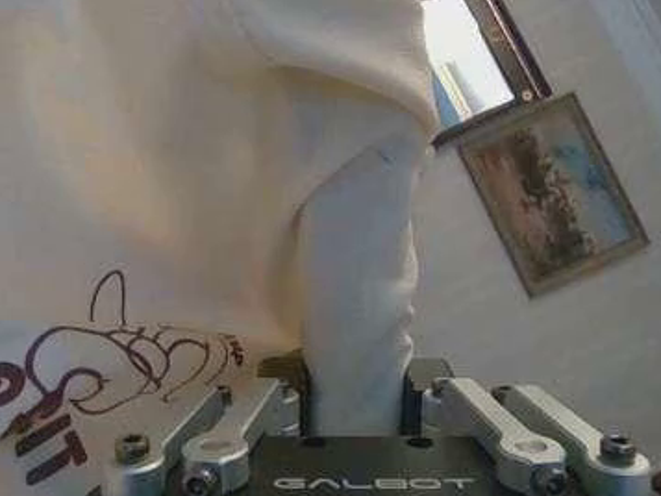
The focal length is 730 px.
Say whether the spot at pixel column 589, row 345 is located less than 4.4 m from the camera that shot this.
Yes.
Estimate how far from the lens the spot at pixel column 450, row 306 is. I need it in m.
I'd estimate 3.51 m.
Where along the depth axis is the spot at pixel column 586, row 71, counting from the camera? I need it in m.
That's 3.47 m.
